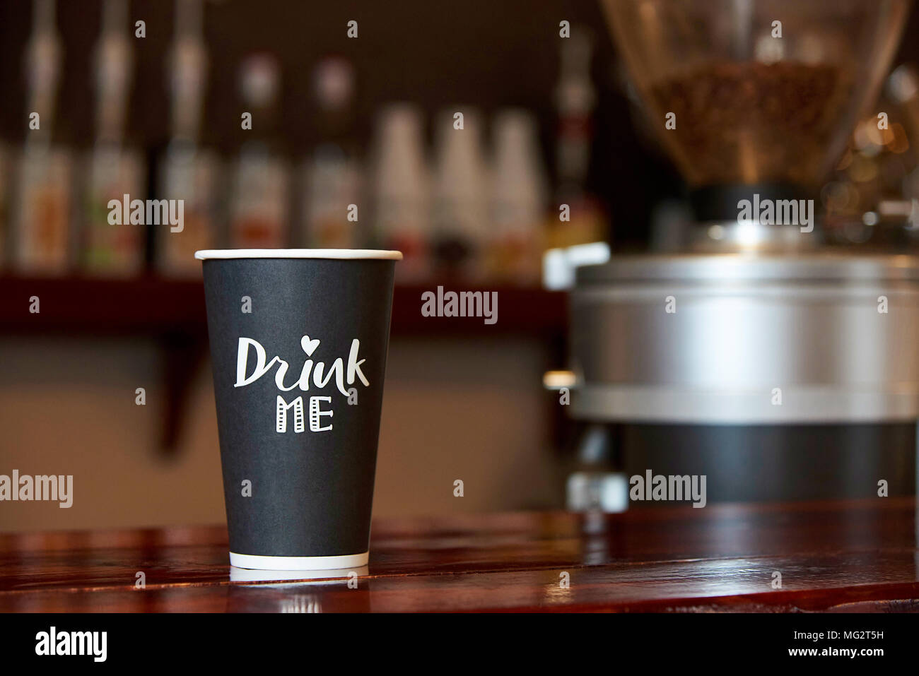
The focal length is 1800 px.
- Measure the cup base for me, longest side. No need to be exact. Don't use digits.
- six centimetres
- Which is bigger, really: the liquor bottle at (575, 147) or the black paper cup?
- the liquor bottle
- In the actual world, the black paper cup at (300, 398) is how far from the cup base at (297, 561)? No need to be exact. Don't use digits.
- seven centimetres
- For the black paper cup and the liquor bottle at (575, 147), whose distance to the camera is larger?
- the liquor bottle
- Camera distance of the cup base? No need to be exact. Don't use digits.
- seventy-six centimetres
